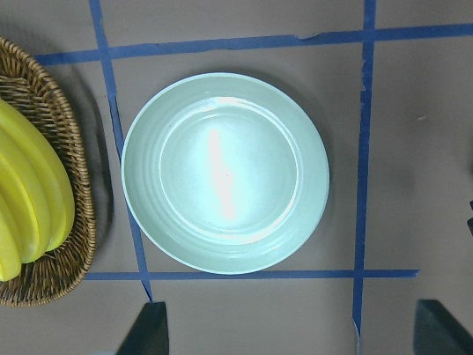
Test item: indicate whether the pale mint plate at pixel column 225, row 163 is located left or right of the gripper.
left

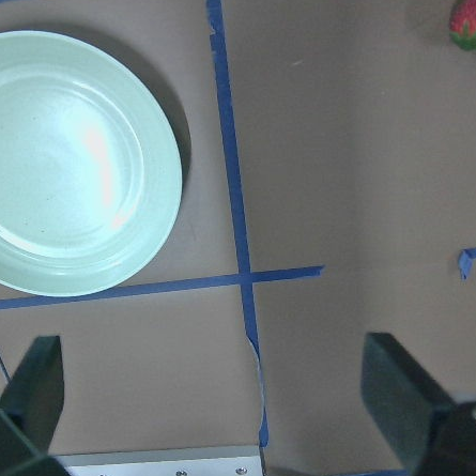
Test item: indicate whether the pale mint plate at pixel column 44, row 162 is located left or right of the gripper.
left

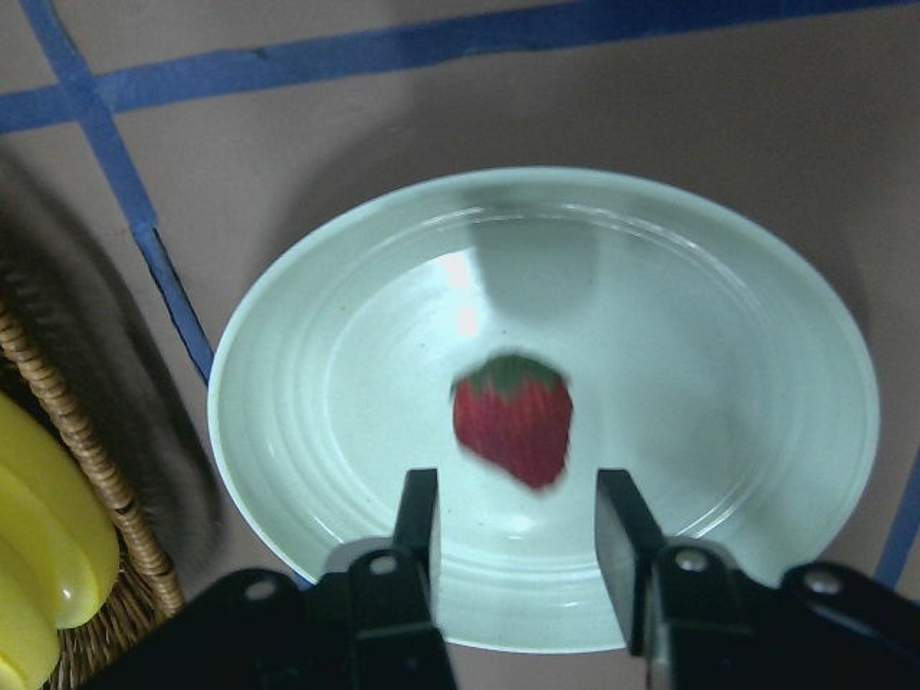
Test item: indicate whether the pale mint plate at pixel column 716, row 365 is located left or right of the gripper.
right

